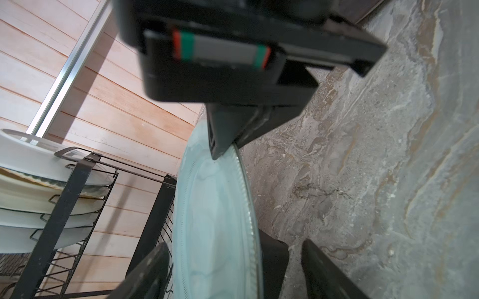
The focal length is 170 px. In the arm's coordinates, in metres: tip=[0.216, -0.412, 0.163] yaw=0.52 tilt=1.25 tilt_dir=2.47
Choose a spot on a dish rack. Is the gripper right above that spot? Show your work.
Dish rack: pixel (37, 269)
Where the gripper would land: (339, 263)
Offset right in the picture ~ -0.262 m
Offset up in the picture ~ 0.000 m
Picture right, in the arm's axes = (cos(yaw), sin(yaw)) = (cos(0.52), sin(0.52)) = (0.868, 0.497)
Picture up, in the arm's axes = (-sin(yaw), cos(yaw)) = (-0.497, 0.868)
Move = offset right * picture right + offset up * picture up = -0.262 * (0.868, 0.497) + 0.000 * (-0.497, 0.868) = (-0.227, -0.130) m
Goal = tip + move = (0.216, -0.412) + (-0.227, -0.130) = (-0.011, -0.542) m
Length of the move = sqrt((-0.227)**2 + (-0.130)**2) = 0.262 m
Lined up (within 0.02 m)? 0.262 >= 0.02, so no
